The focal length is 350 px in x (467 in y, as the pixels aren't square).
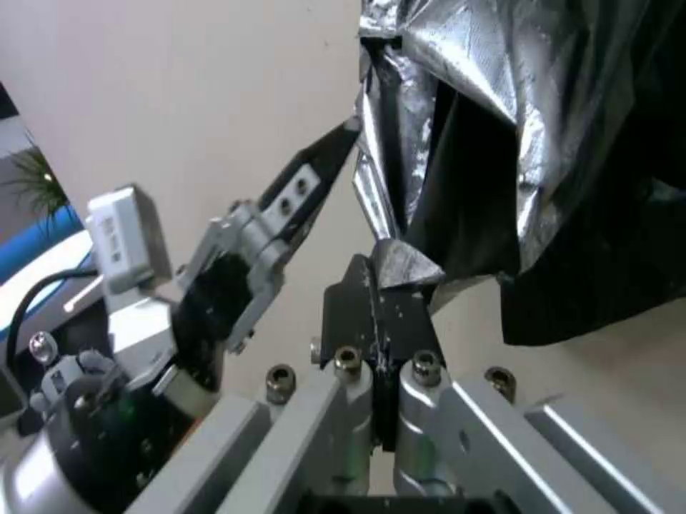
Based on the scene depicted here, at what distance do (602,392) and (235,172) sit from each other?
618mm

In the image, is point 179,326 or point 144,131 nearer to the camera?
point 179,326

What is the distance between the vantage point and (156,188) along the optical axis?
0.90 metres

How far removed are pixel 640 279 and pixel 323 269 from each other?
438 mm

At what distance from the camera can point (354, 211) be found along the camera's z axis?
20.40 inches

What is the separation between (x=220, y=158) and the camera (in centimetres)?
67.1

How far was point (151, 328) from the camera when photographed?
18.1 cm

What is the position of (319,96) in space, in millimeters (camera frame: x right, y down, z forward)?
(-34, -163, 472)

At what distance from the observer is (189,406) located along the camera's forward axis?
7.28 inches

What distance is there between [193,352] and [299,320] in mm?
562

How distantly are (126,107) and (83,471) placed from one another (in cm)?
85.3

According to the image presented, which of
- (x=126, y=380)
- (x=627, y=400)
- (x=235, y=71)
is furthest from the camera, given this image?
(x=235, y=71)

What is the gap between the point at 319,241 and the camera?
0.59m

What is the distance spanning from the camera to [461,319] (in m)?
0.48

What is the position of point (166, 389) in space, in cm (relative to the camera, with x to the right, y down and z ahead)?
(-9.0, 5.1, 17.7)

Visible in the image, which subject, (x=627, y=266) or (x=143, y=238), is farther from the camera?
(x=627, y=266)

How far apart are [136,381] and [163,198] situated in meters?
0.82

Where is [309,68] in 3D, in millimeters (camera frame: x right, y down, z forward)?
(-46, -187, 462)

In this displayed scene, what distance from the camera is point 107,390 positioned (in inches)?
6.94

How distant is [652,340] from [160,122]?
86.9cm

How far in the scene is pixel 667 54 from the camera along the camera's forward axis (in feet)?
0.72

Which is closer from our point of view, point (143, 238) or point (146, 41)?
point (143, 238)

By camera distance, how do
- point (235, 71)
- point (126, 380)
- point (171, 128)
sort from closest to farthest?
point (126, 380) → point (235, 71) → point (171, 128)
